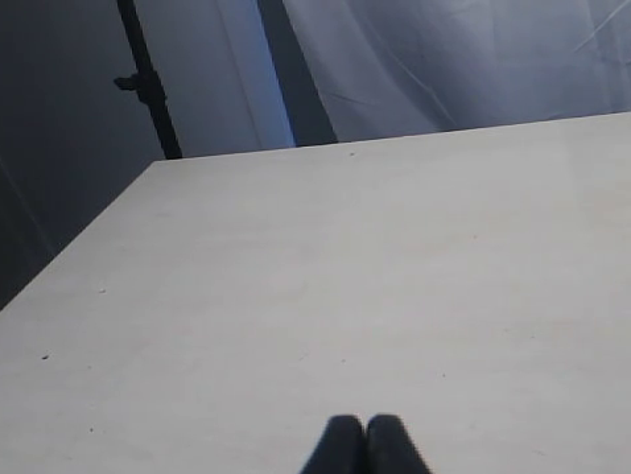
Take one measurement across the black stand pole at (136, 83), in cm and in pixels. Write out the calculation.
Real size ≈ 4.7 cm
Opposite edges: (120, 89), (157, 76)
Size in pixels = √((157 - 120)² + (89 - 76)²) = 39 px
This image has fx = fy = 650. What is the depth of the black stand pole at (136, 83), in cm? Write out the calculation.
Distance = focal length × real size / size in pixels = 650 × 4.7 / 39 = 78.3 cm
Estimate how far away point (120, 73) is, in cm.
93.1
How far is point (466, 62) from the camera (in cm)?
82.3
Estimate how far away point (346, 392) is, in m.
0.38
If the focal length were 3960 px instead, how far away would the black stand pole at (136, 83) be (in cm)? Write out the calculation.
Distance = focal length × real size / size in pixels = 3960 × 4.7 / 39 = 477.2 cm
